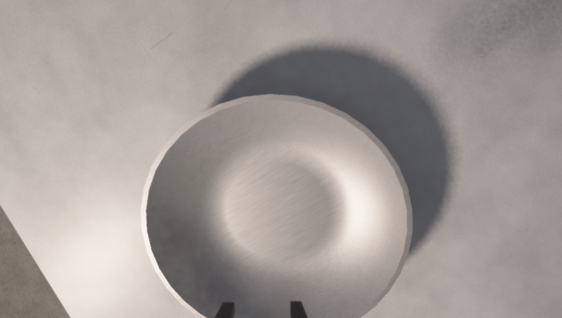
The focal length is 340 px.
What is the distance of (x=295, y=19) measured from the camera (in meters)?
0.197

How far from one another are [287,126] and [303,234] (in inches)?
2.97

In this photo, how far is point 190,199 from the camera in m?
0.219

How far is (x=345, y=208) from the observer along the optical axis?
0.727 feet

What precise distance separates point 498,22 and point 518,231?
0.435ft

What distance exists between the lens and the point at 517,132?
0.682 feet

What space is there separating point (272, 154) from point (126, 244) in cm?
12.5

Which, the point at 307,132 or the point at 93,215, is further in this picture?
the point at 93,215

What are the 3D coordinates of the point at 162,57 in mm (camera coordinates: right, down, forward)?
(-71, -61, 206)

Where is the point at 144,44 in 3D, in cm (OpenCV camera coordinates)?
(-8.1, -6.8, 20.5)

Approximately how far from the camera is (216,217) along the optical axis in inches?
9.01

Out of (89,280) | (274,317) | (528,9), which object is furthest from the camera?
(89,280)

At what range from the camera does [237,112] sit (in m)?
0.188

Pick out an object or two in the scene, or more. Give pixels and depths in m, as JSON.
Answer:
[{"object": "bowl", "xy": [276, 211], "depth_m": 0.226}]

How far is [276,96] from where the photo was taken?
0.179 metres

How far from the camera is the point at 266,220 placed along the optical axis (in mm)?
228

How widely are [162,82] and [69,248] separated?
140 millimetres

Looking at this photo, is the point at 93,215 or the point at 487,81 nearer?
the point at 487,81
